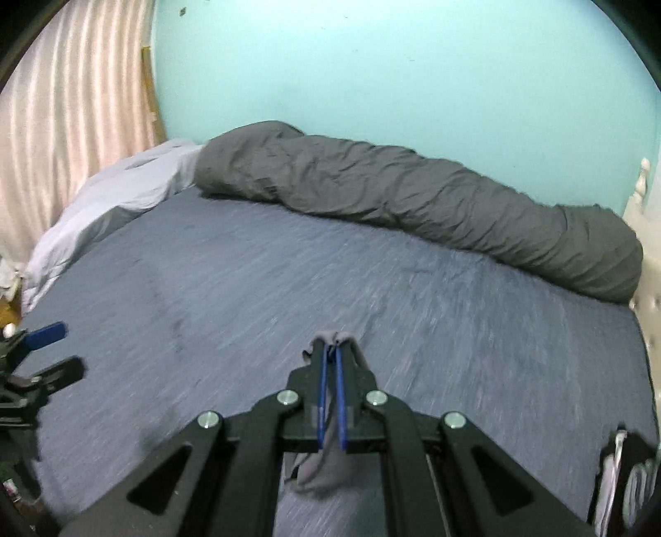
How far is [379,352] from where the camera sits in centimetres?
43.9

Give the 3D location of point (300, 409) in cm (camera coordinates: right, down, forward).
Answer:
(-1.0, 4.2, 7.6)

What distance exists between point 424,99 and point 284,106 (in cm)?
62.2

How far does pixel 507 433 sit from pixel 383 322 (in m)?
0.33

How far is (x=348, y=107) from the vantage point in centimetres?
84.9

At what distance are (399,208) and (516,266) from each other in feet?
1.29

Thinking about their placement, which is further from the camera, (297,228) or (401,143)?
(401,143)

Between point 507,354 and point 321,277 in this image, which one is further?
point 321,277

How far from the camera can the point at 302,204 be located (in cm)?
76.5

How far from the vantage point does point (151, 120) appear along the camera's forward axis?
1.18 meters

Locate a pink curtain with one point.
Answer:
(70,124)

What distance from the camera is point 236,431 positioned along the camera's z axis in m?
0.07

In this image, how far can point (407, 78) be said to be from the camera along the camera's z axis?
2.230 feet

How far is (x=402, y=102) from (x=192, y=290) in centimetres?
94.5

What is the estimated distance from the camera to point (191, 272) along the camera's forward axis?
1.915ft

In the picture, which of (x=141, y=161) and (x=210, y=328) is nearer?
(x=210, y=328)

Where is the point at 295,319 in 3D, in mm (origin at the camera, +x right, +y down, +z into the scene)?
(-70, 73, 488)

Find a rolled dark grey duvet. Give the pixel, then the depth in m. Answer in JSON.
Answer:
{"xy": [413, 203], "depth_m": 0.662}

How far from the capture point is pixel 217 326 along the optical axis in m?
0.47
